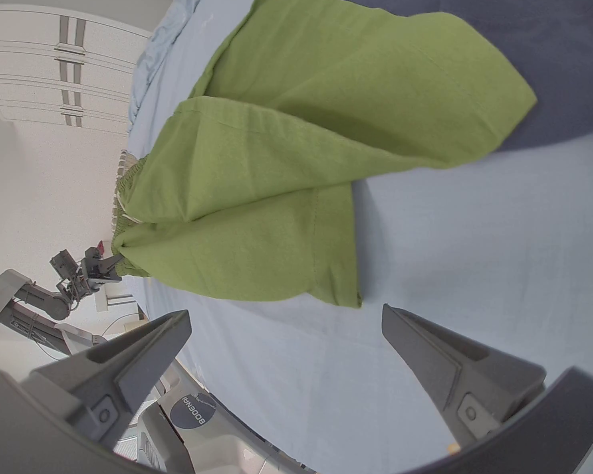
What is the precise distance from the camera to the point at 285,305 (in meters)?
0.152

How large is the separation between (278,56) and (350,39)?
68 millimetres

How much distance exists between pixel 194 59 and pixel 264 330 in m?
0.457

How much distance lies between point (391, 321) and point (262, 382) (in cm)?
15.4

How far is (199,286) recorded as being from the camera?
0.596 feet

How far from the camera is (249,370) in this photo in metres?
0.188

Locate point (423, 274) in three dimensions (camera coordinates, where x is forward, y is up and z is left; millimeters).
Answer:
(93, -19, -62)

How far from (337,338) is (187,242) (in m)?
0.150

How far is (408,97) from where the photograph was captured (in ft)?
0.250

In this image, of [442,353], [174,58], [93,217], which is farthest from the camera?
[93,217]

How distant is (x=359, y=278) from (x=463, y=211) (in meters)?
0.063

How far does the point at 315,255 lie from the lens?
4.59 inches

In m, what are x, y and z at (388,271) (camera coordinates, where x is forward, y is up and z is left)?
(0.104, -0.019, -0.048)

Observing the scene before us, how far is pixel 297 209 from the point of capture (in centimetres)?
12.2

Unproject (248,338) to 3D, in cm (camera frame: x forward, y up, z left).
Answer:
(18.5, -9.7, 4.3)

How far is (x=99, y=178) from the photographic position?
6.282 ft

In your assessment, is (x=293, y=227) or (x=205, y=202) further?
(x=205, y=202)

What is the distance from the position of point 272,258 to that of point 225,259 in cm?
4.5

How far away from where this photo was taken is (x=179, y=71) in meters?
0.332

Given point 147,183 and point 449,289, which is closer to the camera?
point 449,289

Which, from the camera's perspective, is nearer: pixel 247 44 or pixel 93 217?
pixel 247 44

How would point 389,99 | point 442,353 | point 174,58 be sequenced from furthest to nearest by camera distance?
point 174,58, point 389,99, point 442,353

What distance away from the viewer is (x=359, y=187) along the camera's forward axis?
11.1 centimetres
